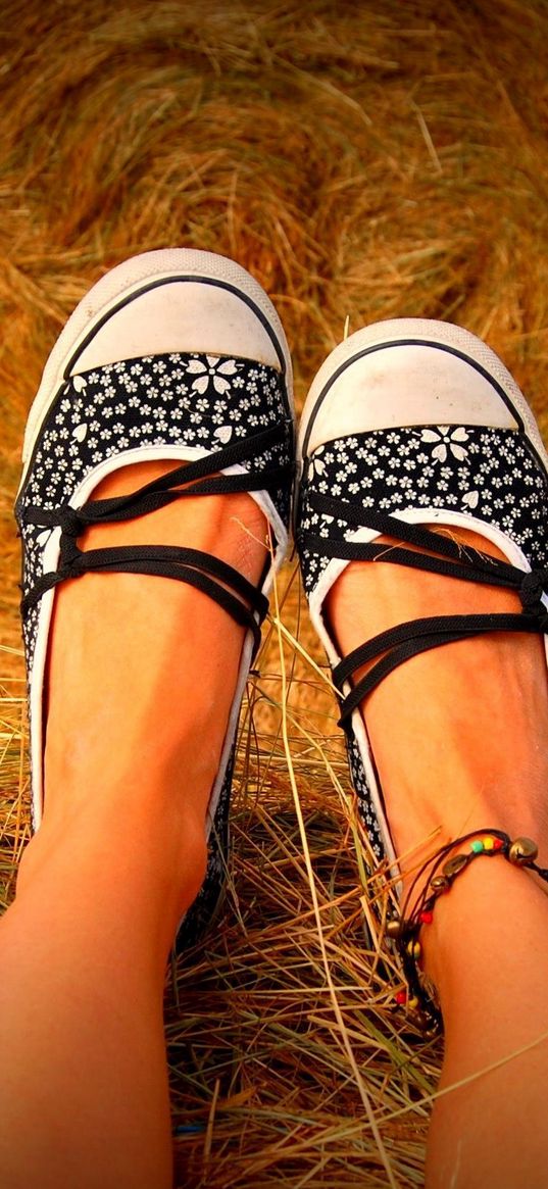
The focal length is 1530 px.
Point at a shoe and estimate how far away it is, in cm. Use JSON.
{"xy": [158, 405], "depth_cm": 51.5}
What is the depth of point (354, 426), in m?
0.517
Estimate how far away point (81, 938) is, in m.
0.393
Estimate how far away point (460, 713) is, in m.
0.478
